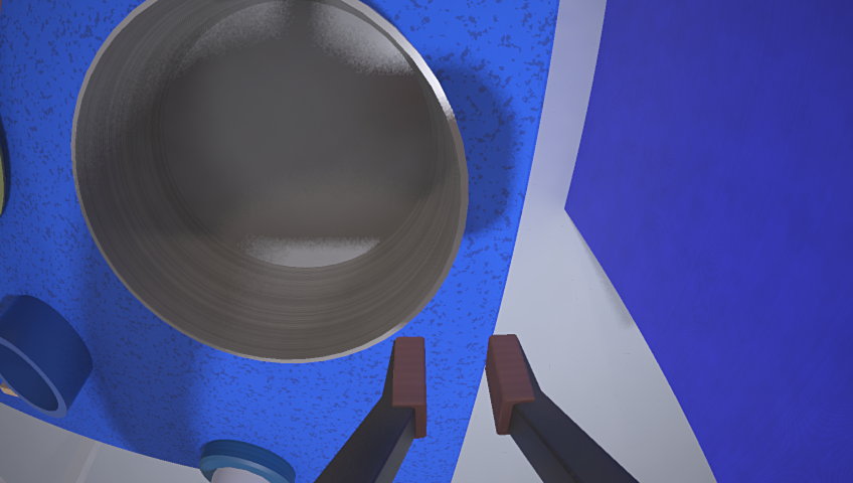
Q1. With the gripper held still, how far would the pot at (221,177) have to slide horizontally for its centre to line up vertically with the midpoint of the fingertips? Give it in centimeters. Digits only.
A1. 7.4

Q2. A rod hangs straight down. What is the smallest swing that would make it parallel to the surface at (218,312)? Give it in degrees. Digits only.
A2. 4

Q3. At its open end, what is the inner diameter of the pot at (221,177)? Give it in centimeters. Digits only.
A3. 14.1

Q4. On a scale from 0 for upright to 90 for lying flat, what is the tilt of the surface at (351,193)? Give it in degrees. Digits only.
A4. 90

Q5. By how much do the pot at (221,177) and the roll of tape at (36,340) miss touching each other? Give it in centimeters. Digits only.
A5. 17.1

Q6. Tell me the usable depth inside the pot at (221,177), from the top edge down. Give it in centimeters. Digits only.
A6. 5.8

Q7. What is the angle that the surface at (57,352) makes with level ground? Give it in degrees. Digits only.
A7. 90

